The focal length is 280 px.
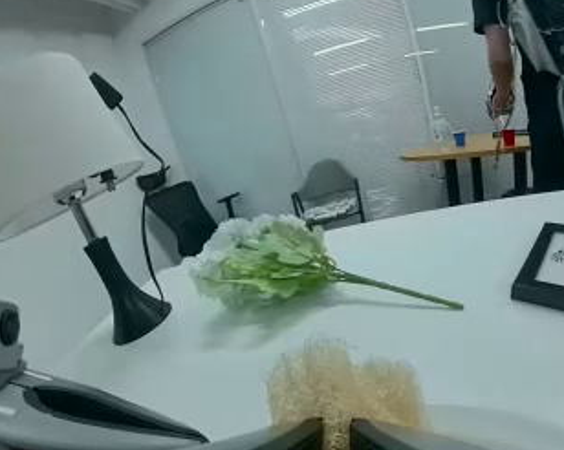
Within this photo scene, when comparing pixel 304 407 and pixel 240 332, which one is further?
pixel 240 332

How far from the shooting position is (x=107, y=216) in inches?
80.97

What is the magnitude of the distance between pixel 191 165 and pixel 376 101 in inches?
68.00

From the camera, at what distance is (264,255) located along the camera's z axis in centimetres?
28.4

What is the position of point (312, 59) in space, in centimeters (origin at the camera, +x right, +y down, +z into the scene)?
(19.1, -130.8, 211.0)

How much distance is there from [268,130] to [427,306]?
234.6 centimetres

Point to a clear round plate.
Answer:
(530, 436)

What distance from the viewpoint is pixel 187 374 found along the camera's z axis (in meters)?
0.231

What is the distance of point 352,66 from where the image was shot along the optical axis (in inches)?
79.88

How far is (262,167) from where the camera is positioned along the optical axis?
8.109ft

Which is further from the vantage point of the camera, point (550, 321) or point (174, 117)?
point (174, 117)

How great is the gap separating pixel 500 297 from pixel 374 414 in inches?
6.47

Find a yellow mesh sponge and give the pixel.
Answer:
[343,385]

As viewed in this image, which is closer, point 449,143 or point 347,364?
point 347,364

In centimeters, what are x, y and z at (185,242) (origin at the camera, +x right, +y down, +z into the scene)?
(-80.3, 12.8, 234.3)

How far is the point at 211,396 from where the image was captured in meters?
0.192

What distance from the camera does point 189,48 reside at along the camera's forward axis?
2.401 metres

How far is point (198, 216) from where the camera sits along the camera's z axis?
249.4cm

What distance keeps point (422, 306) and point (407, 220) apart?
0.233 metres
